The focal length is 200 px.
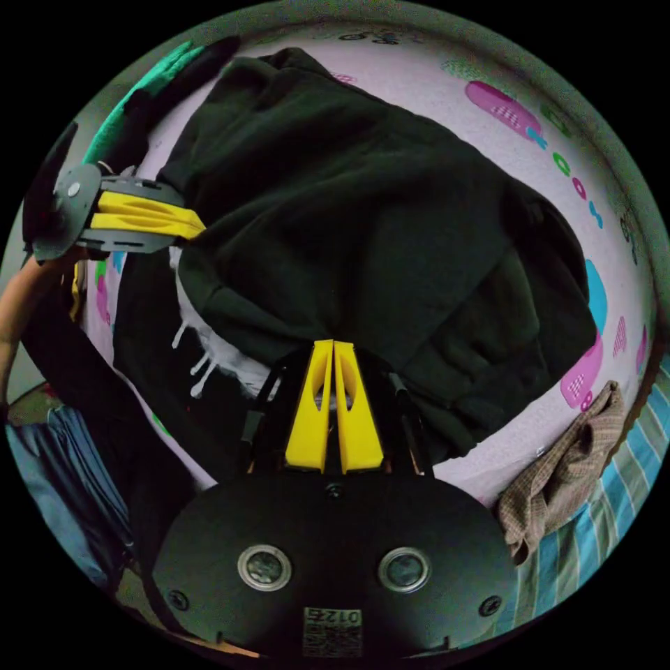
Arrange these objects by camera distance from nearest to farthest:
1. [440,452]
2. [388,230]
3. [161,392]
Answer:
[388,230]
[440,452]
[161,392]

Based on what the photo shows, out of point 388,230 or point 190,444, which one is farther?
point 190,444

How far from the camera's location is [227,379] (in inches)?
9.13

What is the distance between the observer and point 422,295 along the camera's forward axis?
13.1 centimetres

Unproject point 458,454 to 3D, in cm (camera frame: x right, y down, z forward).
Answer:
(14.3, 12.9, 17.6)

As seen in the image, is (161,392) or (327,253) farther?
(161,392)

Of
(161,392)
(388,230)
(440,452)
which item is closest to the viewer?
(388,230)

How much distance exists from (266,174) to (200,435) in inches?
15.21

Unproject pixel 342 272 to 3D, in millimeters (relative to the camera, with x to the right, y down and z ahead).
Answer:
(7, -53, 143)

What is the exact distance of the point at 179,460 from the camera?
13.80 inches

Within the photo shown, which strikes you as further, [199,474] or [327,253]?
[199,474]

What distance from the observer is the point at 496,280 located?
0.12 meters

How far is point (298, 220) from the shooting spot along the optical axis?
12.9 centimetres

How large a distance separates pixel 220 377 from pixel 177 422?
19.1cm

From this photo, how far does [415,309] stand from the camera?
0.443ft

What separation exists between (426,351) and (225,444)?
32.0 centimetres

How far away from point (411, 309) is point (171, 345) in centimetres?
32.8

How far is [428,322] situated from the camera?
137mm

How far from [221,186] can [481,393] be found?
308 millimetres

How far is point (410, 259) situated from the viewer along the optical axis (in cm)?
12.8

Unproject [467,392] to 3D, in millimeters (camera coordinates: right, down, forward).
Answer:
(122, 46, 150)

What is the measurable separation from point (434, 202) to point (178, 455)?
0.65m

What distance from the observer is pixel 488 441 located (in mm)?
194
